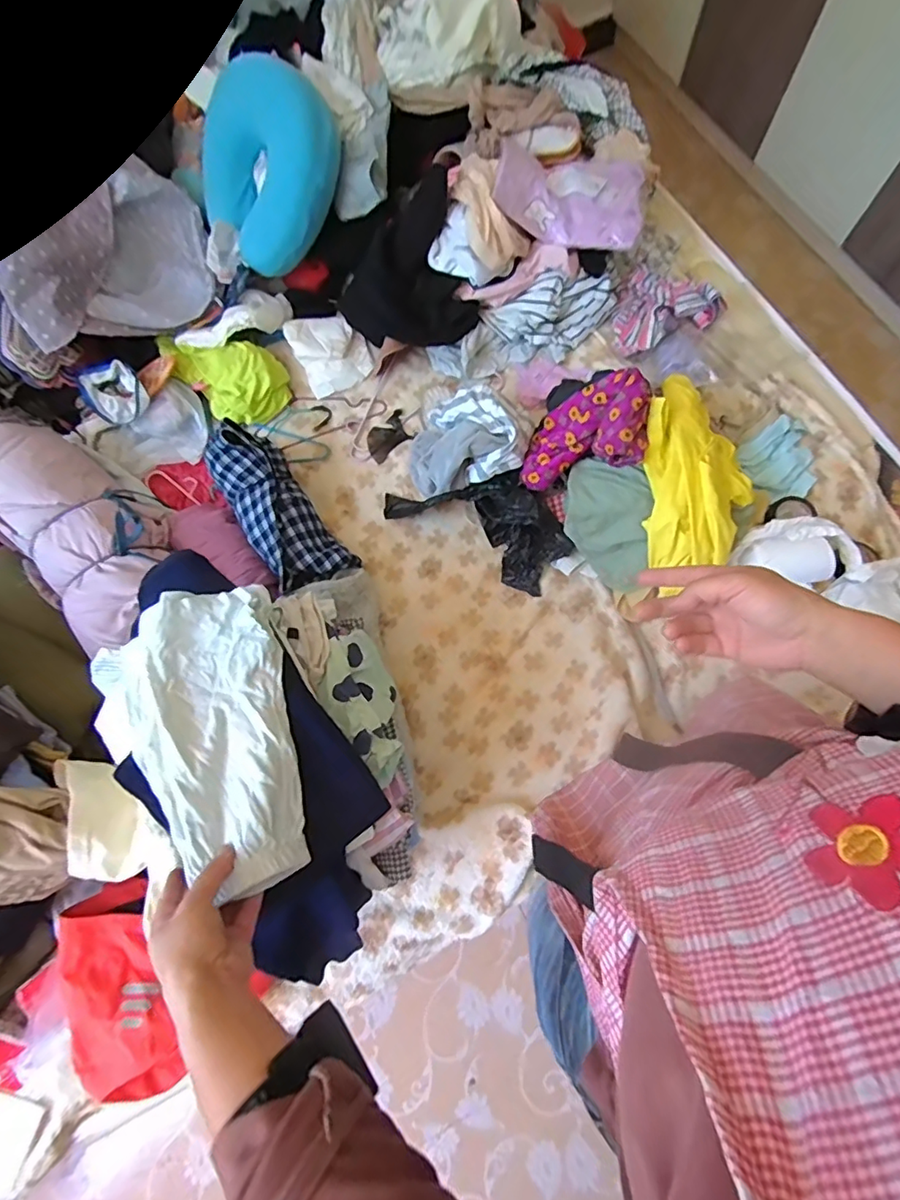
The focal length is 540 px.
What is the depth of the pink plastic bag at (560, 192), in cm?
87.5
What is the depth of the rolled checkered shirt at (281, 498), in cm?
80.0
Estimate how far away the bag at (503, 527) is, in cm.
84.0
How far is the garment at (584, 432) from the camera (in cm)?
76.5
